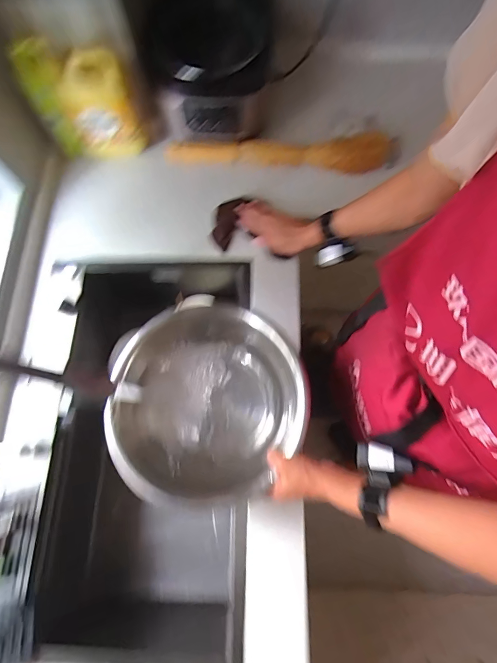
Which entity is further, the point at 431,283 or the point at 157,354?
the point at 157,354

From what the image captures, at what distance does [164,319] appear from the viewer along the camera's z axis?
59.6cm

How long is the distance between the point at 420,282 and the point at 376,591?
1120 mm

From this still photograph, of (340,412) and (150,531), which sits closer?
(150,531)

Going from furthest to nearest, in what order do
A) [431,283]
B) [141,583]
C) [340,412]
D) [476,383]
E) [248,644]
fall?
[340,412]
[141,583]
[248,644]
[431,283]
[476,383]

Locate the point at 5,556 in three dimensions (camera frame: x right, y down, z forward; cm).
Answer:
(-40.9, 37.9, 58.2)

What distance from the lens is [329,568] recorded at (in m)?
1.105

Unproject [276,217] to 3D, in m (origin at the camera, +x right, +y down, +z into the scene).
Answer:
(0.060, -0.245, 0.739)

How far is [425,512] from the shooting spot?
14.91 inches

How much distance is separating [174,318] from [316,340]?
678mm

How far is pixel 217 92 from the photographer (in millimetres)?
695

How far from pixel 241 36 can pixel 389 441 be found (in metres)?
0.832

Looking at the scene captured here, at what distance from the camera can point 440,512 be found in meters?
0.369

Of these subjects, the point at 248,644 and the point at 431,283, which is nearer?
the point at 431,283

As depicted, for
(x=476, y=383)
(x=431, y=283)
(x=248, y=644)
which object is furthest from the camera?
(x=248, y=644)

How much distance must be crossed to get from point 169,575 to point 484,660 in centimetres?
71.8

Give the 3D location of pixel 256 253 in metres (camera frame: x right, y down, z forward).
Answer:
(0.017, -0.168, 0.740)

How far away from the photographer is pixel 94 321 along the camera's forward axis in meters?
0.854

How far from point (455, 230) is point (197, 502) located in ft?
1.607

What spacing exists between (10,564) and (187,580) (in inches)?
13.98

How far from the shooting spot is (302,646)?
0.550m

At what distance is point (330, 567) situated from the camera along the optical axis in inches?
43.55

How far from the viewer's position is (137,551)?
76.1 cm
